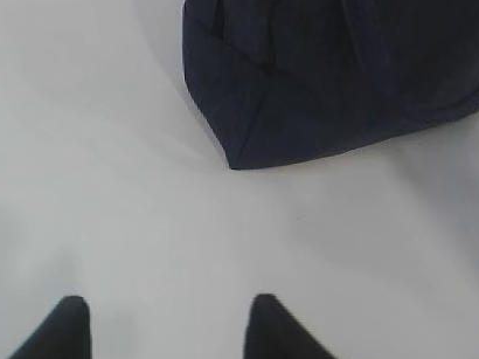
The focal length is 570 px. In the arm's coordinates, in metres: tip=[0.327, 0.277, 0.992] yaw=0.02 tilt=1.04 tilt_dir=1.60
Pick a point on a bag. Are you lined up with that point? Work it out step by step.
Bag: pixel (337, 36)
Where the gripper would land if lowered vertically: below the picture
Gap right in the picture: about 0.097 m
Gap up in the picture: about 0.221 m
Picture right, in the arm's axes = (cos(yaw), sin(yaw)) = (cos(0.02), sin(0.02)) = (1.000, 0.020)
Picture up, in the arm's axes = (-sin(yaw), cos(yaw)) = (-0.020, 1.000)
Move = gap right * picture right + gap up * picture up = 0.097 * (1.000, 0.020) + 0.221 * (-0.020, 1.000) = (0.093, 0.223) m
Target = tip + move = (0.327, 0.277) + (0.093, 0.223) = (0.420, 0.500) m
Length of the move = sqrt(0.093^2 + 0.223^2) = 0.242 m
Lined up (within 0.02 m)? 0.242 >= 0.02, so no
